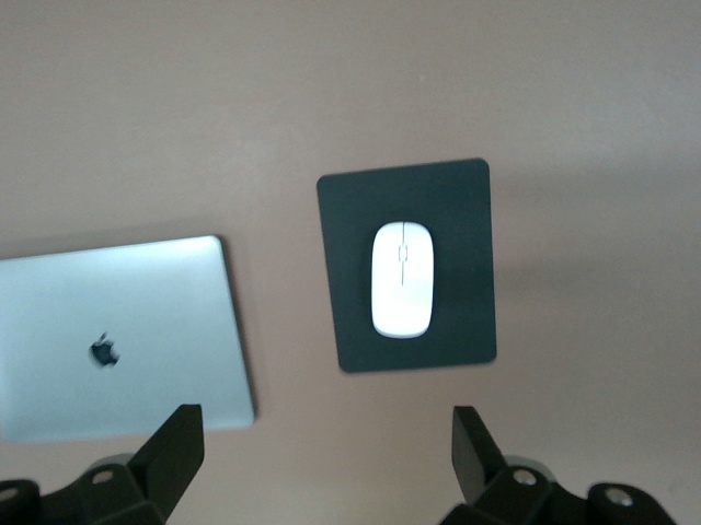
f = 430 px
### Is the laptop sitting left or right of the fingertips?
Left.

### What's the forward offset of the laptop from the fingertips along the tool axis?
Approx. 28.2 cm.

